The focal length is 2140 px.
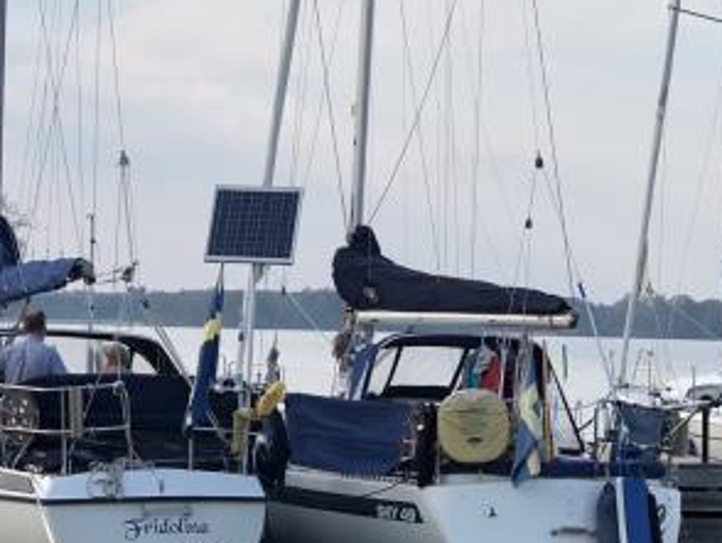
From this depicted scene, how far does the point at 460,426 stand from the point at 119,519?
3.30 metres

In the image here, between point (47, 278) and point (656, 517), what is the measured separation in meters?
7.01

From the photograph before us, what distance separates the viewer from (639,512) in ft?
66.2

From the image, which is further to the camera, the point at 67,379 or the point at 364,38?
the point at 364,38

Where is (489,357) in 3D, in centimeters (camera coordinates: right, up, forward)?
(133, -89, 2231)

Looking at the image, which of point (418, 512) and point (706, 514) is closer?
point (418, 512)

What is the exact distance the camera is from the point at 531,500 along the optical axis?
2013 cm

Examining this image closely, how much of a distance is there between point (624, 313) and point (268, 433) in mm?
19398

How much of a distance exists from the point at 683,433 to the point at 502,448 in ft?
51.0

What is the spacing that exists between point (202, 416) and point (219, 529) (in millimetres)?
1219

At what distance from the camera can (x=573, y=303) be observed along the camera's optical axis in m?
21.6

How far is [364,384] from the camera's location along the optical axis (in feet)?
77.6

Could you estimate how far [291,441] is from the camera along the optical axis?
21610mm

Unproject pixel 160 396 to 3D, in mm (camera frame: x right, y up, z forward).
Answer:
(-1905, -1192, 20401)

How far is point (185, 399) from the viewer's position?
20534 mm

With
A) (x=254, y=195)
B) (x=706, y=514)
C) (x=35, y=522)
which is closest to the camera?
(x=35, y=522)

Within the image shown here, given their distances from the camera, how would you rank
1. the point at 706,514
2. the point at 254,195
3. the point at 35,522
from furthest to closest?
the point at 706,514, the point at 254,195, the point at 35,522

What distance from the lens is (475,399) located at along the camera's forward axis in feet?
65.4

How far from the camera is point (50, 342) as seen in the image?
22.4 m

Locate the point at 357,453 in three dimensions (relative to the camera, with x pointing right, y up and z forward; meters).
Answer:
(-0.04, -1.78, 21.10)

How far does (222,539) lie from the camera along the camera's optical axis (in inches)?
760

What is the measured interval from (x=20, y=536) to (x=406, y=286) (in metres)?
5.51

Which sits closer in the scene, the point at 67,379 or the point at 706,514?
the point at 67,379
